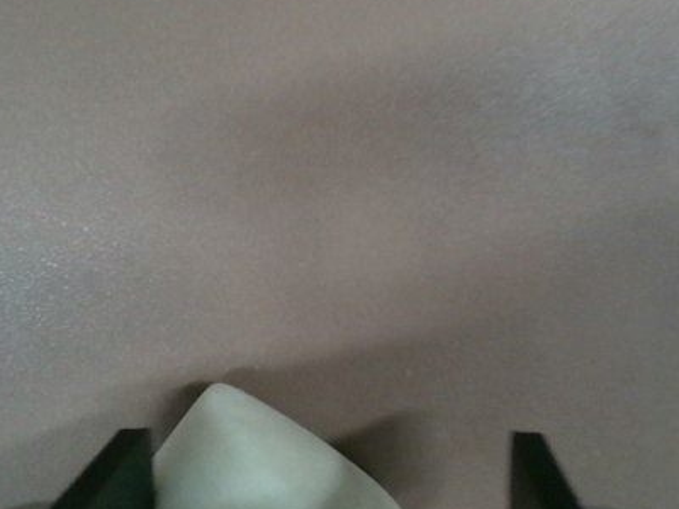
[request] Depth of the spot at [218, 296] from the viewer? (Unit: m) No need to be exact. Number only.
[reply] 0.18
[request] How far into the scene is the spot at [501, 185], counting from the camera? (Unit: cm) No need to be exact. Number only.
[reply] 18
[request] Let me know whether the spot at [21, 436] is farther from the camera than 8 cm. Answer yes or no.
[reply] yes
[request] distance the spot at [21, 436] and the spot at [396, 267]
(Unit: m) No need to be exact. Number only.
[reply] 0.11
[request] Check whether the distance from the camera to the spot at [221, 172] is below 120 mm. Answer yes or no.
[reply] no
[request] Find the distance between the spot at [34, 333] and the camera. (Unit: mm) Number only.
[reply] 173
